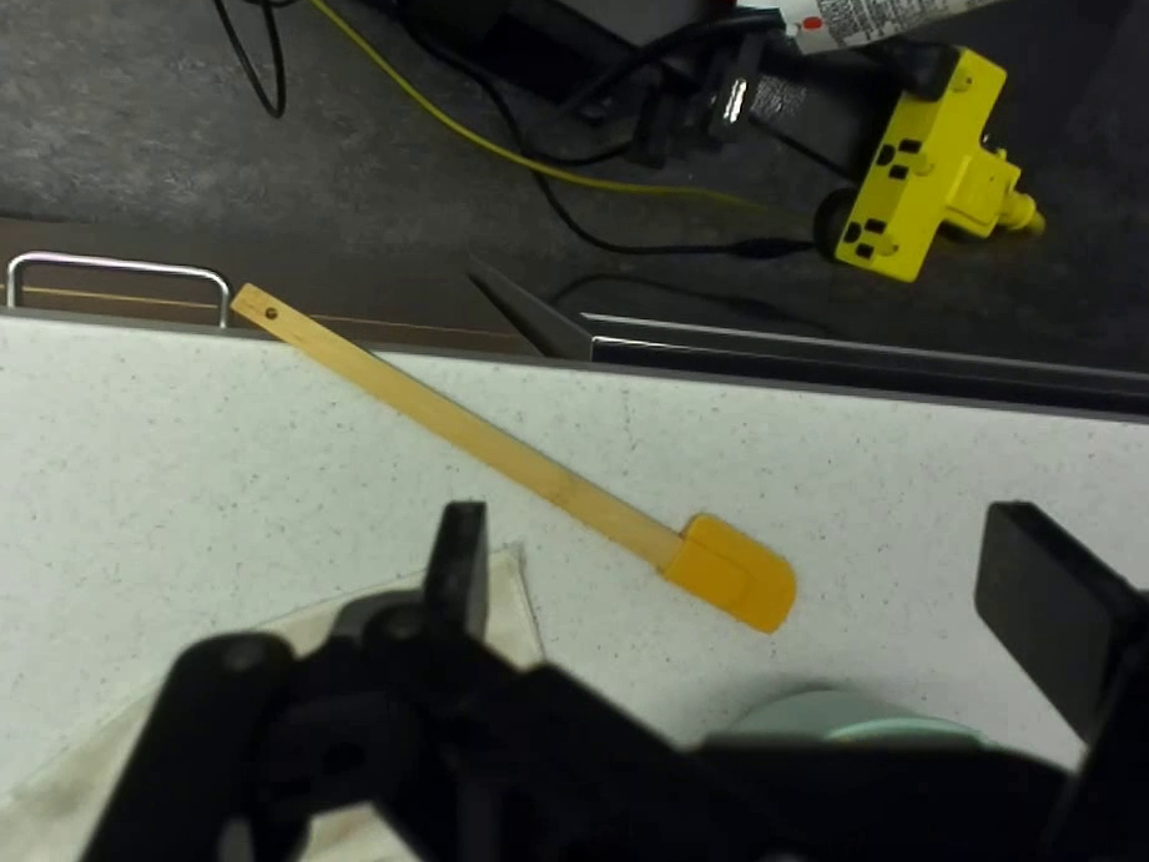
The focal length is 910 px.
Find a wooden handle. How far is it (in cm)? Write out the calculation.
Pixel: (613, 517)
Edges: (240, 292), (675, 555)
Apparent size = √((675 - 240)² + (555 - 292)²) = 508 px
Actual size ≈ 22.1 cm
Distance = focal length · actual size / apparent size = 910 · 22.1 / 508 = 39.6 cm
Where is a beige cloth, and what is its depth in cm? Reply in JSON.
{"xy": [35, 828], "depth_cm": 41.0}
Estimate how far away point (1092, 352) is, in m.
1.307
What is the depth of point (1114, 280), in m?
1.281
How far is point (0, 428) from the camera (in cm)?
36.5
